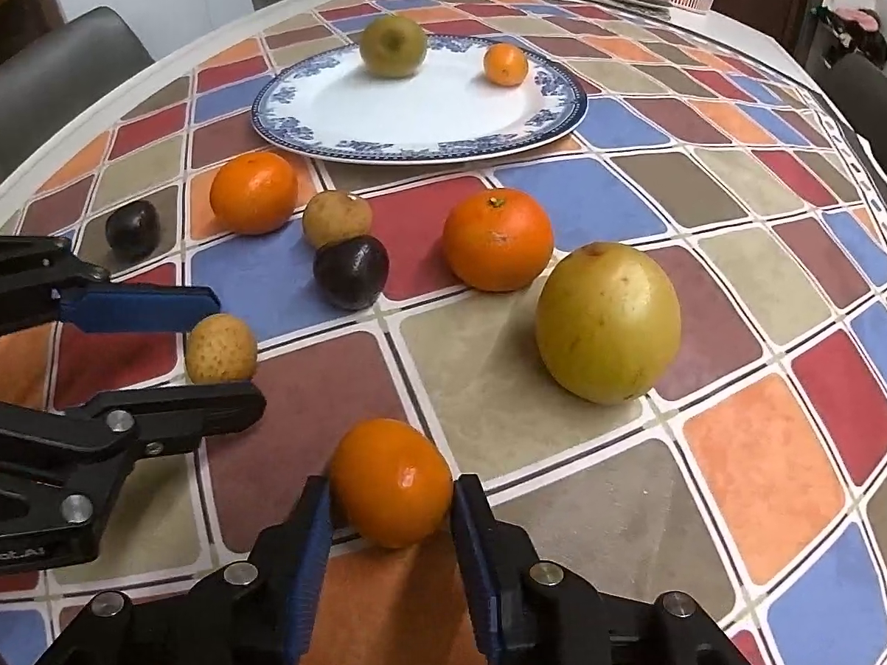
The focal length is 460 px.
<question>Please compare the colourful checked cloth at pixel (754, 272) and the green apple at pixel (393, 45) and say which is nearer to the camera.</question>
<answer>the colourful checked cloth</answer>
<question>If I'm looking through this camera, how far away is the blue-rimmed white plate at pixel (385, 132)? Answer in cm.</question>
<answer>23.5 cm</answer>
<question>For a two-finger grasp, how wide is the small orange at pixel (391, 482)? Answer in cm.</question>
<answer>3.0 cm</answer>
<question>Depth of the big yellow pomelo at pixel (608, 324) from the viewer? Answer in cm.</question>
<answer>11.3 cm</answer>
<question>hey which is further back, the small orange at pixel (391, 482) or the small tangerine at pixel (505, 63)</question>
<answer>the small tangerine</answer>
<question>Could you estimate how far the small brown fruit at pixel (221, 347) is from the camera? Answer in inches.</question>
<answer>5.5 in</answer>
